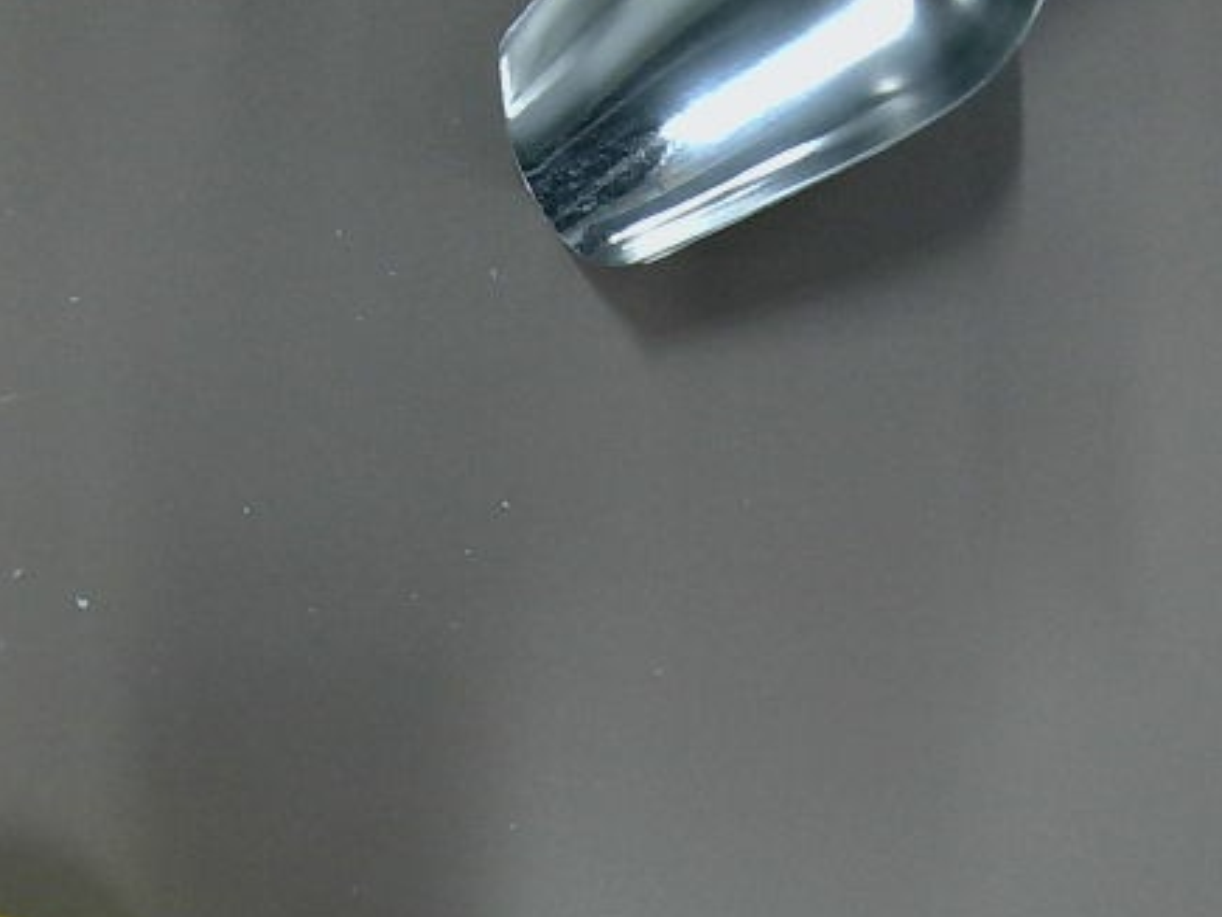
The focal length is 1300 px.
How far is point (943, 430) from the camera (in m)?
0.345
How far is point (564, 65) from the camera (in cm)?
32.9
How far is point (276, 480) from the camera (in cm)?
35.0
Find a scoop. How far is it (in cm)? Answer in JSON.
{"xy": [760, 88], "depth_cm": 32.4}
